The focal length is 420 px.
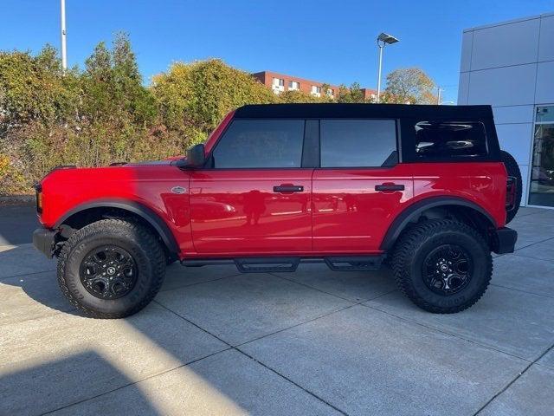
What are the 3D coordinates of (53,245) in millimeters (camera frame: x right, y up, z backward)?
(-2019, -340, -3748)

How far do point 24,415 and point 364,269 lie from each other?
283 centimetres

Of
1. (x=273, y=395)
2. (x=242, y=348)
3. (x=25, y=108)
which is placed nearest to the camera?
(x=273, y=395)

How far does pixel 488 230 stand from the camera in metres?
4.04

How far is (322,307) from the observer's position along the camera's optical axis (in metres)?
4.01

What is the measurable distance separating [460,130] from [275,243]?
206cm

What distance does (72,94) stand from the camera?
1038 cm

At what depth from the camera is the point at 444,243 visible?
3.81 metres

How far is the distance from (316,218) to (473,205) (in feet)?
4.81

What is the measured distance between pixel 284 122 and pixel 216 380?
90.0 inches

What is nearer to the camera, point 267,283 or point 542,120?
point 267,283

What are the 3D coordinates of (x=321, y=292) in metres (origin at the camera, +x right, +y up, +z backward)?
(0.47, -0.90, -4.42)

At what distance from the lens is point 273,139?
12.6 ft

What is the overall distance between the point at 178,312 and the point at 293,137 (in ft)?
6.36

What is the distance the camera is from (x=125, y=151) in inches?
444

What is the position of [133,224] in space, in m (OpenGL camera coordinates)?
(-1.30, -0.15, -3.77)

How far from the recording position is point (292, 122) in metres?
3.87

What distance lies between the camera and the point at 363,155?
12.7 ft

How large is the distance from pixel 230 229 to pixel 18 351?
186 cm

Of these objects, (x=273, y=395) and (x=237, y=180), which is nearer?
(x=273, y=395)

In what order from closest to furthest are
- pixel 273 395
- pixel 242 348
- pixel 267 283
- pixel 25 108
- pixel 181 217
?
pixel 273 395
pixel 242 348
pixel 181 217
pixel 267 283
pixel 25 108

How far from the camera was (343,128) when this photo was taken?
12.8 ft

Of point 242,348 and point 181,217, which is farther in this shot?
point 181,217
